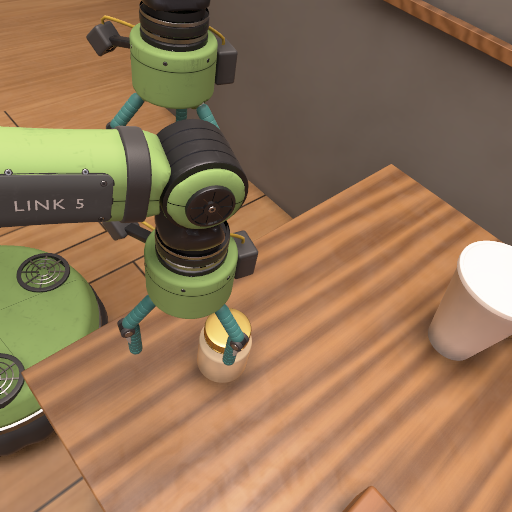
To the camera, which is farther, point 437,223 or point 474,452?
point 437,223

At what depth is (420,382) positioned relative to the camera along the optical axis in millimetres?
722

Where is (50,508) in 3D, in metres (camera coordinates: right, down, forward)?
(-0.504, 0.620, 1.104)

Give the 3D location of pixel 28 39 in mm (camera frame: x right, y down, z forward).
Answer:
(-1268, -1207, 2508)

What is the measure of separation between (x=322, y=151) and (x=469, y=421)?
1.11 metres

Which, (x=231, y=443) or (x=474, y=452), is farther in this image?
(x=474, y=452)

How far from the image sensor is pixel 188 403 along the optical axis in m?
0.64

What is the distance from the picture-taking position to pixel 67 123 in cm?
208.1

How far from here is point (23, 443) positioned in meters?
1.11

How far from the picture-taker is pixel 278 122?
1703 millimetres

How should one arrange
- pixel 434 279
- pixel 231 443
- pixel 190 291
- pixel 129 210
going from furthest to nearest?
pixel 434 279, pixel 231 443, pixel 190 291, pixel 129 210

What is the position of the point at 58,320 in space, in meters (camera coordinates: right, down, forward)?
(-0.514, 0.168, 1.170)

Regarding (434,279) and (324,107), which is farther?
(324,107)

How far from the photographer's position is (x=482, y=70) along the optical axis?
3.571 ft

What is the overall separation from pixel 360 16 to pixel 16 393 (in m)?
1.32

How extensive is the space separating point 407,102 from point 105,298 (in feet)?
3.68

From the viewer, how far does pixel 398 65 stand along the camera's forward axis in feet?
4.08

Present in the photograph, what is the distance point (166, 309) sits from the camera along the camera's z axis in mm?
406

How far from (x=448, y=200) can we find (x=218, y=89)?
106.6cm

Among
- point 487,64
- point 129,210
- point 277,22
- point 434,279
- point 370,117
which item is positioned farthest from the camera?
point 277,22

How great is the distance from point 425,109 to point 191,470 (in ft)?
3.59

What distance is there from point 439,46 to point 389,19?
0.16 metres

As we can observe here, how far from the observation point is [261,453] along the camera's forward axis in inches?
24.18
